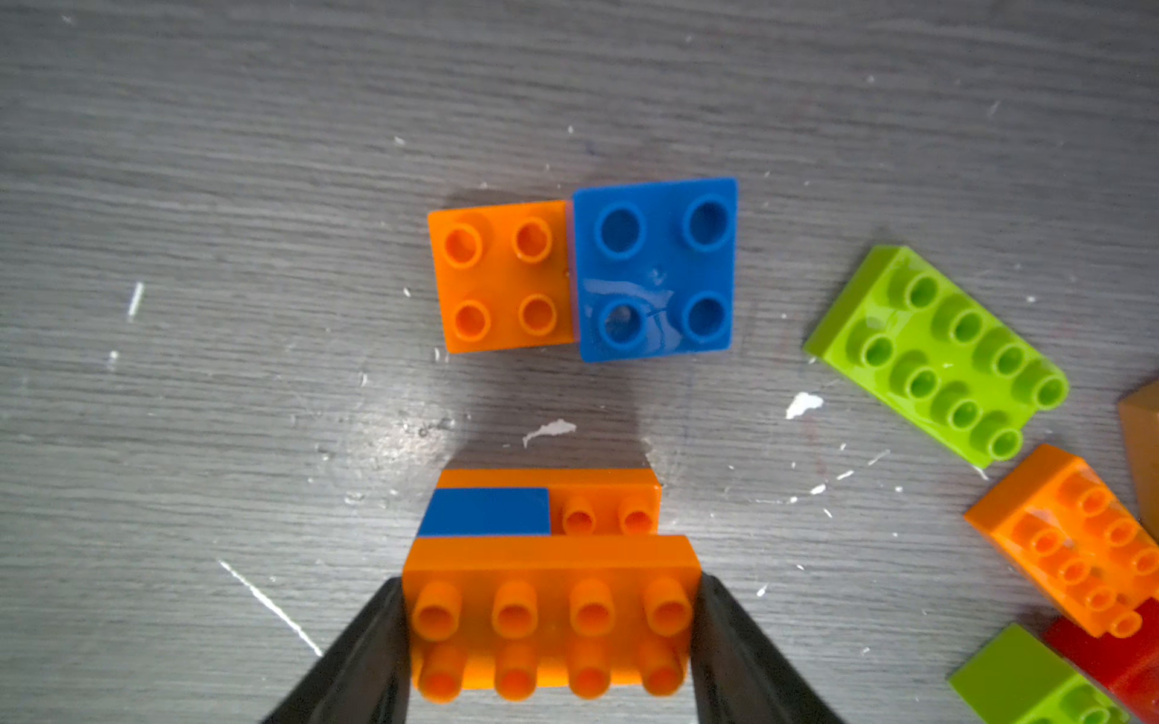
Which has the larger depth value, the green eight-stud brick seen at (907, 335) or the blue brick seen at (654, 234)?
The green eight-stud brick.
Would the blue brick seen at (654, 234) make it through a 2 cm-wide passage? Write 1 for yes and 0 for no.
0
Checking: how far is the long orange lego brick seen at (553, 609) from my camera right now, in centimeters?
It's roughly 8.4 cm from the lens.
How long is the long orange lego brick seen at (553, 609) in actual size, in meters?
It comes to about 0.056 m.
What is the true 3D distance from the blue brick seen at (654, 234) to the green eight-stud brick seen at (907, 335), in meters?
roughly 0.077 m
